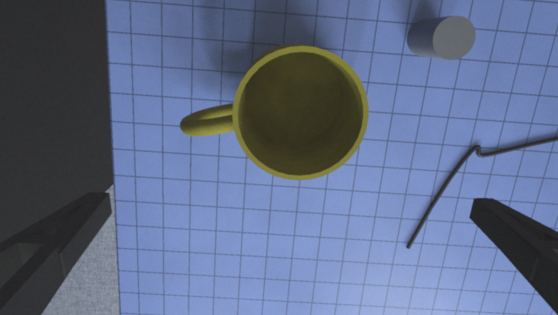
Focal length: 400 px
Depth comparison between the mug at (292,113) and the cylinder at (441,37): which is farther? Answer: mug
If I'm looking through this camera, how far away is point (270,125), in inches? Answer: 11.4
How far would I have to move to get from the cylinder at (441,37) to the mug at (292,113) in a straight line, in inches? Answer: 4.3
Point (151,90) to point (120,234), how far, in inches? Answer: 4.8
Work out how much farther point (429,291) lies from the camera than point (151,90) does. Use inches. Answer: 2.2
